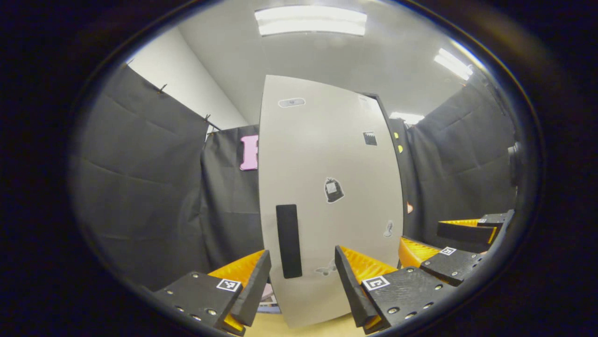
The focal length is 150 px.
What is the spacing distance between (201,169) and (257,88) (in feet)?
6.73

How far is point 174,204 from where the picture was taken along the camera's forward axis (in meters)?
0.74

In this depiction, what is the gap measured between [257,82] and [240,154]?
1828mm

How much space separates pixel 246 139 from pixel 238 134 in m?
0.13

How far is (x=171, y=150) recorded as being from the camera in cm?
80.3

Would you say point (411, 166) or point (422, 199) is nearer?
point (422, 199)

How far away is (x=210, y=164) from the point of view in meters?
1.15

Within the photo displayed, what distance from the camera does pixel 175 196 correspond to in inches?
30.50

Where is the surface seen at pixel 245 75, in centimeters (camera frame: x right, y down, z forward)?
(-88.3, -180.5, 190.2)

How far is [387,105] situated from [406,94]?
558 millimetres

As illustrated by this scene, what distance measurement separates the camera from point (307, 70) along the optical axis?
6.085ft

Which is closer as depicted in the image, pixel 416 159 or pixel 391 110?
pixel 416 159

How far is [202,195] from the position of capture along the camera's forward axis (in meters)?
1.02

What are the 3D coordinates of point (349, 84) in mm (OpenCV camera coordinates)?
(877, -1684, 2078)

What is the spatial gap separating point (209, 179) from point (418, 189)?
174.7 cm

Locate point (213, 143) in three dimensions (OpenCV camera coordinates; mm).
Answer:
(-813, -295, 1251)

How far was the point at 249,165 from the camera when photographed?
1.18 meters

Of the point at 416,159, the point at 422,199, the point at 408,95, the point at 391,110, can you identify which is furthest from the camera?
the point at 391,110

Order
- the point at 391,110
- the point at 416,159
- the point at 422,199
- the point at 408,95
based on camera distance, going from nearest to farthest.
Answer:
the point at 422,199 → the point at 416,159 → the point at 408,95 → the point at 391,110

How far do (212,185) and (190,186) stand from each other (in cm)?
18.7

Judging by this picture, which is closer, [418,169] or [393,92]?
[418,169]

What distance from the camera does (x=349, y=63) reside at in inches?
62.34

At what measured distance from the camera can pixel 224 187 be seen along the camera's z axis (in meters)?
1.07
